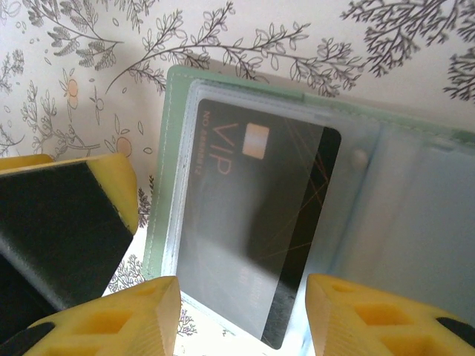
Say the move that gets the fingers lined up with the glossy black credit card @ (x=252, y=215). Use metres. The in-plane displacement between the gripper axis and the glossy black credit card @ (x=252, y=215) amounts to 0.004m right and 0.011m up.
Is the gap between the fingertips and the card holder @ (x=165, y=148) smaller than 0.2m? Yes
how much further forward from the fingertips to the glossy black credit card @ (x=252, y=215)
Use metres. Projected onto the approach axis, the distance from the fingertips to the glossy black credit card @ (x=252, y=215) comes to 0.027m.
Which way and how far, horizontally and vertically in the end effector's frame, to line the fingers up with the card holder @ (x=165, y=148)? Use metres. The sideways and vertical offset from the gripper's axis to the card holder @ (x=165, y=148) is 0.036m left and 0.026m up.
